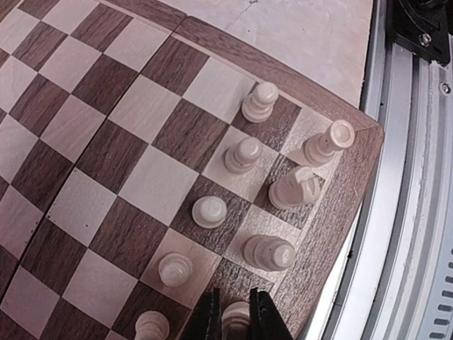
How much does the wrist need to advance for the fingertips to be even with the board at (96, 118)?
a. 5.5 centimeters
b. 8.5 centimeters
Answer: b
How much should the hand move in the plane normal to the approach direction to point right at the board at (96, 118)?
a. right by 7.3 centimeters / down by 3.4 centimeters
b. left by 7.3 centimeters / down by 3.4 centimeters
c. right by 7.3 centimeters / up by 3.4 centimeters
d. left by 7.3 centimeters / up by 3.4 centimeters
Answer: d
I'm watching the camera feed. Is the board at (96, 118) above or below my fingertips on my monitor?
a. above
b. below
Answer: a
